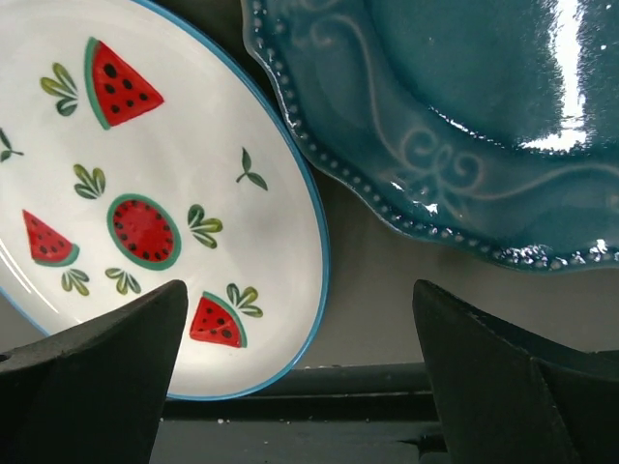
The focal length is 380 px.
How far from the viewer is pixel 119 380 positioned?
0.306 feet

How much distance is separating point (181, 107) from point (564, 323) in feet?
0.581

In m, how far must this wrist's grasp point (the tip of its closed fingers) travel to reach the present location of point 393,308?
0.052

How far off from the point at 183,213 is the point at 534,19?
0.486 feet

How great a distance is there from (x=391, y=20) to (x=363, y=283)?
106mm

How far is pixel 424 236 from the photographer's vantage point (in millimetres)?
131

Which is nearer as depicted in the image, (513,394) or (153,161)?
(513,394)

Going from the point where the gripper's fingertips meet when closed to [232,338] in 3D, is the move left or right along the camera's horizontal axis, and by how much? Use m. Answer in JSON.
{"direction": "left", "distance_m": 0.037}

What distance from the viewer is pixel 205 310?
198mm

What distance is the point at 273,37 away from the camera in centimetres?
11.5

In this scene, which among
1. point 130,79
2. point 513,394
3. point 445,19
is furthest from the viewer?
point 130,79

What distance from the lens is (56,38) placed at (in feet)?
0.488

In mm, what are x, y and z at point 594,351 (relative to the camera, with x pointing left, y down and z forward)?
(-118, 48, 155)

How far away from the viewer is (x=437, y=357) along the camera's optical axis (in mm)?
121

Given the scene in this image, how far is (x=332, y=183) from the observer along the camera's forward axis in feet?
0.505

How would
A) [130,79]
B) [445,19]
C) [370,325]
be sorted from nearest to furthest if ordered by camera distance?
[445,19]
[130,79]
[370,325]

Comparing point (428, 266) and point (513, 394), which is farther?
point (428, 266)

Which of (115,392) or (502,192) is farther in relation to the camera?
(502,192)

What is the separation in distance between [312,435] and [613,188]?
0.200 meters

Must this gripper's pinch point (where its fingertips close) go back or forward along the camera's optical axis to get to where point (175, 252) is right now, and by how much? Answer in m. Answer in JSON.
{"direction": "forward", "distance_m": 0.037}

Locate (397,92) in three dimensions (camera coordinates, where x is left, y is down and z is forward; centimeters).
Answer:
(-2.8, -4.6, 12.2)

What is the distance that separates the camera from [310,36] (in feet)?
0.380

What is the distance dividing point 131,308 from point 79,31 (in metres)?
0.112

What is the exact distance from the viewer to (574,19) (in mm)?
104

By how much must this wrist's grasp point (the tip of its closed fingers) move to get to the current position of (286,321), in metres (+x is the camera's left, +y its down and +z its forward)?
(0.007, 0.021, 0.031)

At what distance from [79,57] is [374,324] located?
0.172m

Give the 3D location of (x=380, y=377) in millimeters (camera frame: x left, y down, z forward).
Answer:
(-38, 76, 202)
